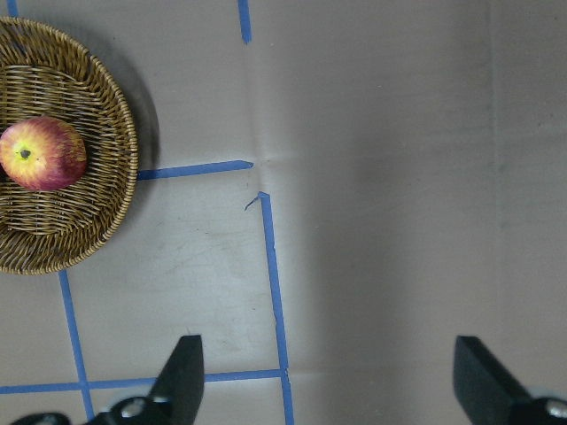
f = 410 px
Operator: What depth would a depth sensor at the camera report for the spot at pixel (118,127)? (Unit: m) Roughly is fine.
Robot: Around 0.42 meters.
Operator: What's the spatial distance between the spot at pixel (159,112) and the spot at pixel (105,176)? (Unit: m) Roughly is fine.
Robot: Around 0.09 meters.
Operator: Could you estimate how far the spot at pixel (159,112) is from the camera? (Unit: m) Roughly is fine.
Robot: Around 0.42 meters.
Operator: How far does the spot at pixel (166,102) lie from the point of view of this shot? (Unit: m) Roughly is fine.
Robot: Around 0.42 meters.
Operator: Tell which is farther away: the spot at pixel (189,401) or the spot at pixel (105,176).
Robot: The spot at pixel (105,176).
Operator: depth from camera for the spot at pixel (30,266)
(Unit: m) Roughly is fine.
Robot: Around 0.42 meters.
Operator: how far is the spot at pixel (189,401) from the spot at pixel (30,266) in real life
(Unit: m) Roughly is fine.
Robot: Around 0.39 meters.
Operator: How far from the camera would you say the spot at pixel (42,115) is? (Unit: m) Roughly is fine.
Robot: Around 0.42 meters.
